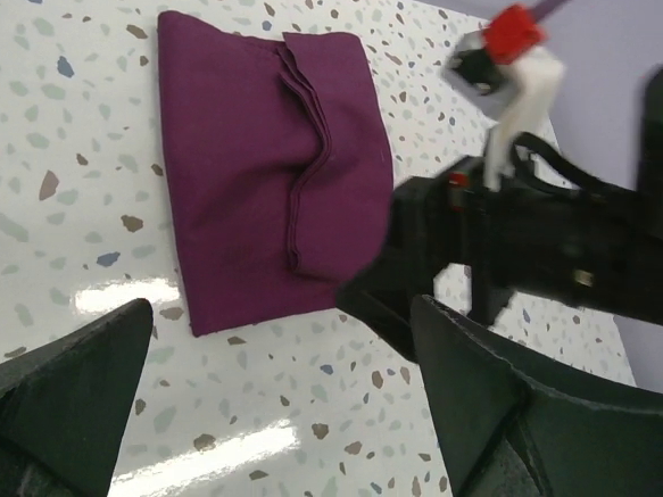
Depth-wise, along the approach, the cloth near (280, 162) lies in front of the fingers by 26 centimeters.
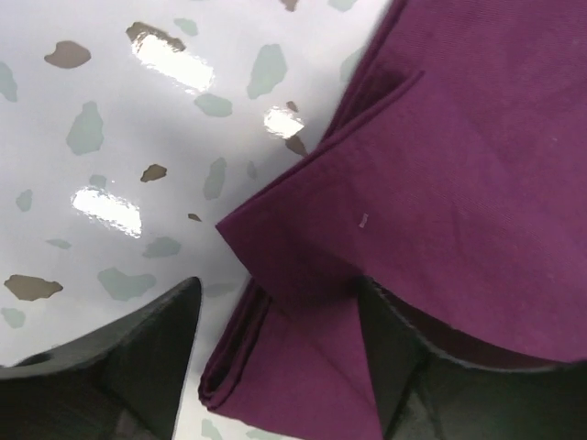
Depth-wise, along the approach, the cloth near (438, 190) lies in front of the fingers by 3 centimeters.
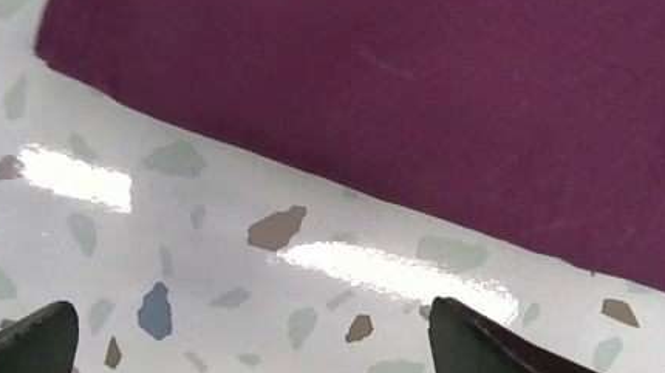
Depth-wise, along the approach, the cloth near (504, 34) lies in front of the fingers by 9 centimeters.
